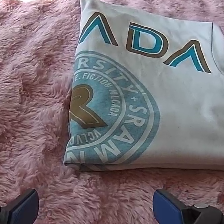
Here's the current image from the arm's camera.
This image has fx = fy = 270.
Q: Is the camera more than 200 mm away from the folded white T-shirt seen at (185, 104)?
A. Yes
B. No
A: A
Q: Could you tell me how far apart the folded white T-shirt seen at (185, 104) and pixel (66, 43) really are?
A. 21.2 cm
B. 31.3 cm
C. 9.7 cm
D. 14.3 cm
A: A
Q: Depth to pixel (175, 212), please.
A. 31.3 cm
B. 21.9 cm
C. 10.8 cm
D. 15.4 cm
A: C
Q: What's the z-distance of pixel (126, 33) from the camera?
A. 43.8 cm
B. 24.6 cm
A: A
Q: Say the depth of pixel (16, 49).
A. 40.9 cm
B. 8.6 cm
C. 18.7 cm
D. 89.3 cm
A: A
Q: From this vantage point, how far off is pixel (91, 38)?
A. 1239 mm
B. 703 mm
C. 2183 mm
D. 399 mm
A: D
